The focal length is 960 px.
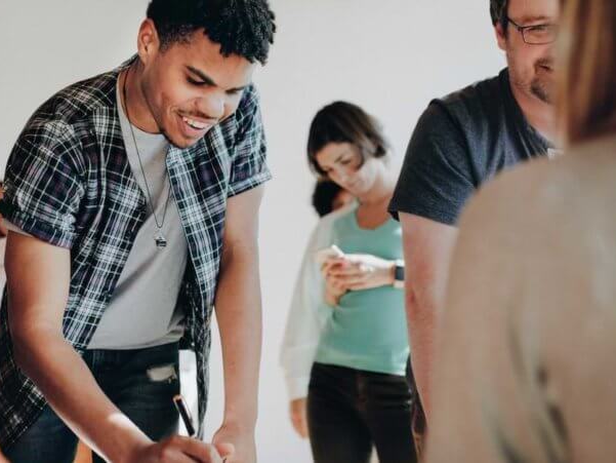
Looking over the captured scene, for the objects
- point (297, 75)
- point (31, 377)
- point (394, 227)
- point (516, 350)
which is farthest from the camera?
point (297, 75)

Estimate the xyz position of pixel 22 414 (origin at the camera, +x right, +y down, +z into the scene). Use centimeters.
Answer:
(-48, 31, 162)

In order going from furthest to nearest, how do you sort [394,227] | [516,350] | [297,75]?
[297,75] > [394,227] > [516,350]

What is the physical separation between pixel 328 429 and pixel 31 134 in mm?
1418

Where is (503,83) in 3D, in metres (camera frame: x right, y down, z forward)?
(0.32, -0.24, 1.55)

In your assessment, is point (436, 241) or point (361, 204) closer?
point (436, 241)

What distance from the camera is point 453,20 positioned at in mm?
3795

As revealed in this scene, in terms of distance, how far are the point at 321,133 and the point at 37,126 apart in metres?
1.50

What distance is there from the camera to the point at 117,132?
5.27ft

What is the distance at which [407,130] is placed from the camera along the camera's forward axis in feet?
12.7

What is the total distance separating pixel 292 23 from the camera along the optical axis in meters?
4.04

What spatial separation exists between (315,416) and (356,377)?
19cm

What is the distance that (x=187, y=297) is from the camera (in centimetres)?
171

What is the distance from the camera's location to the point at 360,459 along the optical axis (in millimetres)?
2651

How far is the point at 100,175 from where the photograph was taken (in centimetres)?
159

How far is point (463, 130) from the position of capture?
1.49 meters

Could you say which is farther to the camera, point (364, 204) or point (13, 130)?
point (13, 130)

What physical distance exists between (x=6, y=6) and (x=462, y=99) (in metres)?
3.13

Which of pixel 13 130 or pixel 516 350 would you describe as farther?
pixel 13 130

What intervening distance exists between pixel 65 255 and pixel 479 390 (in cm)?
112

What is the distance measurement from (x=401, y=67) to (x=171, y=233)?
7.91 ft

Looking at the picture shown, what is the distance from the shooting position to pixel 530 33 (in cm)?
145

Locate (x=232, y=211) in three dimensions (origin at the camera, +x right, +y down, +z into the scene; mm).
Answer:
(-137, -35, 1738)
